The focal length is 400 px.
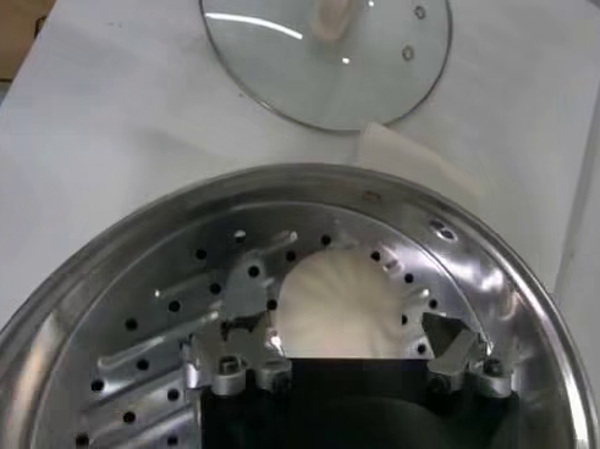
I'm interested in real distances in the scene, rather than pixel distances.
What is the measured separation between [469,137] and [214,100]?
28.3 centimetres

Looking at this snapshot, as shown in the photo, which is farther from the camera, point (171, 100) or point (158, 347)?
point (171, 100)

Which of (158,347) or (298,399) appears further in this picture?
(158,347)

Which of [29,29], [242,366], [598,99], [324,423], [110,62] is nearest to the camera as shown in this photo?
[324,423]

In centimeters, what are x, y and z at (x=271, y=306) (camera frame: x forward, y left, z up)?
(25.3, 1.7, -5.2)

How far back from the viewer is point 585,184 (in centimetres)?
46.7

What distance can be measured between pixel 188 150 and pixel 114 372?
0.226 metres

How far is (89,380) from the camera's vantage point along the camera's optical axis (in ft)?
0.737

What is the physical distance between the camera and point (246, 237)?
0.822ft

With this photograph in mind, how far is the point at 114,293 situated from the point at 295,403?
137 millimetres

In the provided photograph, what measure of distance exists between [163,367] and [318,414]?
13.2cm

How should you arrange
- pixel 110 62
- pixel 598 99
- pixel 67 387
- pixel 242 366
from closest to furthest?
pixel 242 366, pixel 67 387, pixel 110 62, pixel 598 99

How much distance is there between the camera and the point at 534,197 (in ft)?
1.487

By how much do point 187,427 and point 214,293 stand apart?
0.077 m

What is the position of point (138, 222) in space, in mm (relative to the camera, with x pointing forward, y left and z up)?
(215, 84, 1)

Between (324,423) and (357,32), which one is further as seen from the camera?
(357,32)

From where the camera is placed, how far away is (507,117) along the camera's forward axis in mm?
457

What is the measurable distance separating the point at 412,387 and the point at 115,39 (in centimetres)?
40.7

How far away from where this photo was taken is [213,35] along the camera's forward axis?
0.406 metres

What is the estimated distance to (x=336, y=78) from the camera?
42.3cm

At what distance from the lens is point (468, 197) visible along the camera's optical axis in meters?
0.437

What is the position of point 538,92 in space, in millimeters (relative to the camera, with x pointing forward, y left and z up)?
(469, -293, 163)

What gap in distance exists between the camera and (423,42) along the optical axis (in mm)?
442
